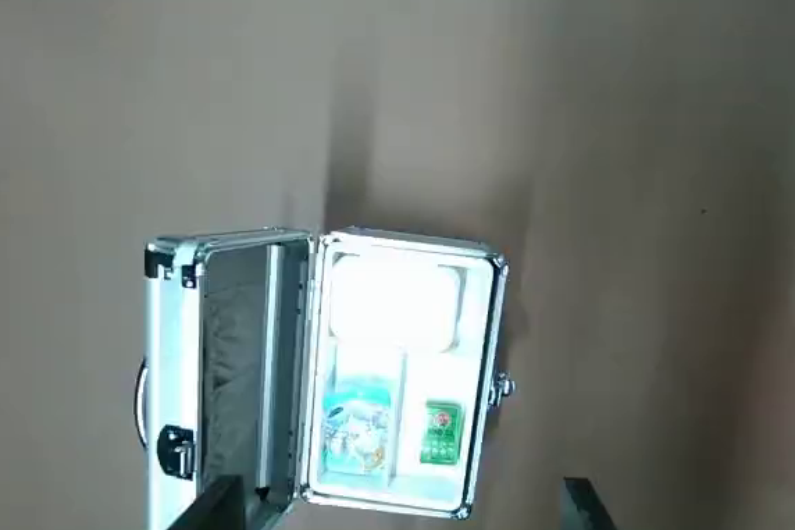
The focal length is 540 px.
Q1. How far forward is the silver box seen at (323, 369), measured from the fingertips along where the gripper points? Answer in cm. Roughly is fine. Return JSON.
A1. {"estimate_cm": 32}

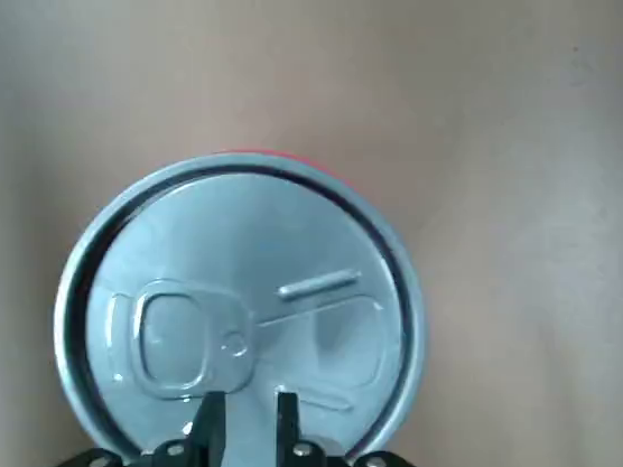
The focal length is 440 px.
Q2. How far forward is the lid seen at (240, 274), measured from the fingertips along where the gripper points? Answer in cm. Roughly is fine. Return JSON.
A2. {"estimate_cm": 5}

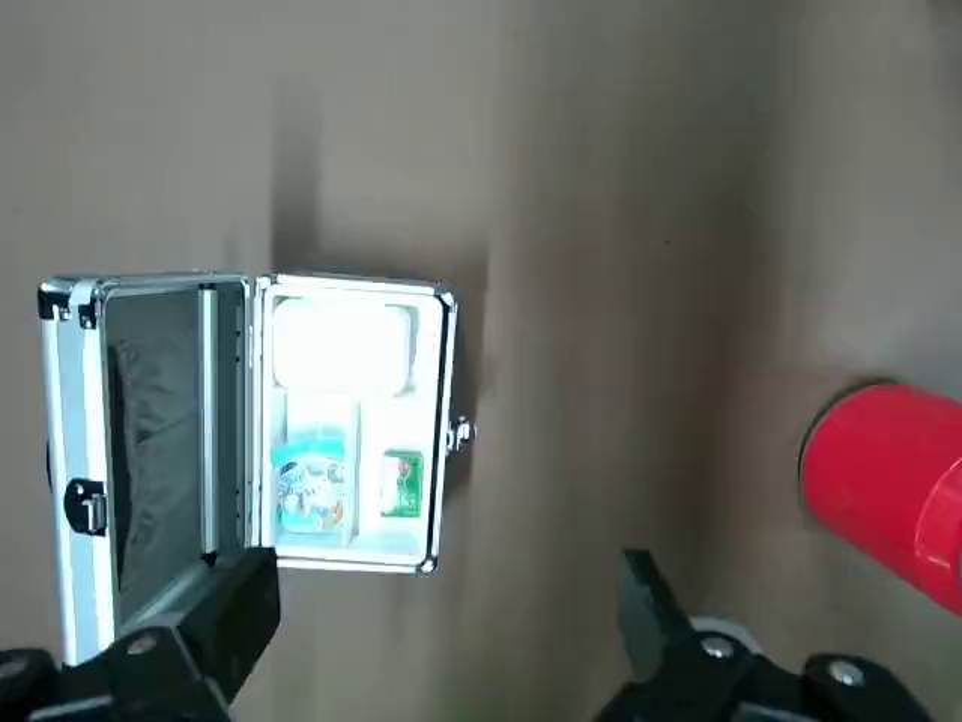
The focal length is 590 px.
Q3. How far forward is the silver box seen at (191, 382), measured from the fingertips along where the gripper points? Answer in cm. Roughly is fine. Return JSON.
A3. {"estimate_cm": 28}

